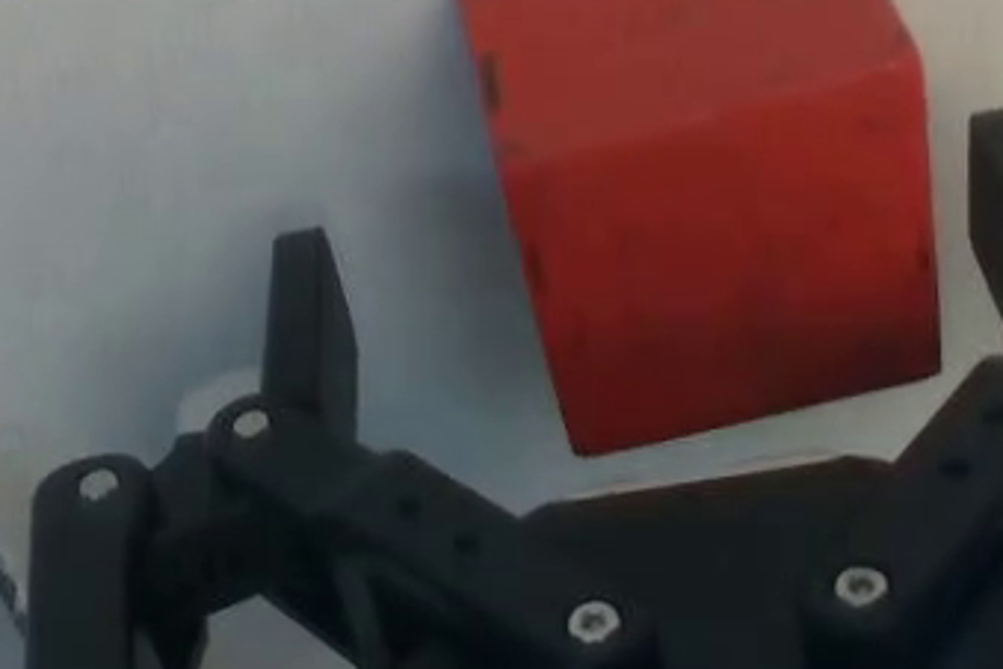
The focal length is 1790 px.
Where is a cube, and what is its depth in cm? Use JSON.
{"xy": [708, 146], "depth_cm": 20.5}
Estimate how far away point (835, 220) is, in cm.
21.2
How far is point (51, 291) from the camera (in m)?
0.27
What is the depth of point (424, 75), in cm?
25.2
